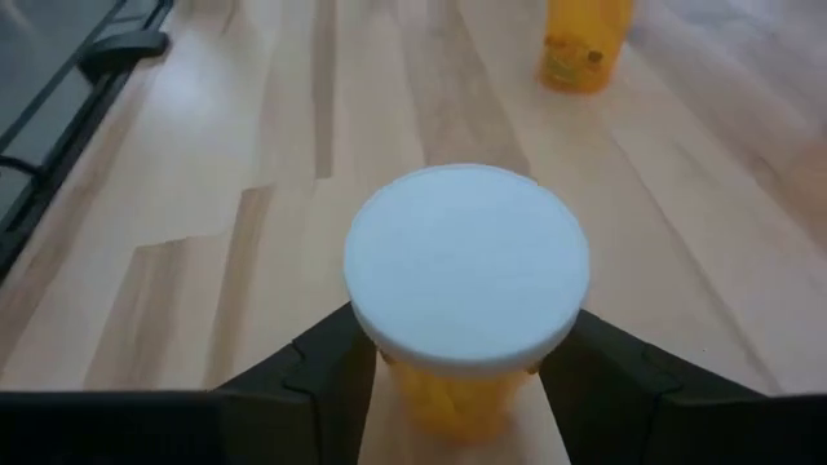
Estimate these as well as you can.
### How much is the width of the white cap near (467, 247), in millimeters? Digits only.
41

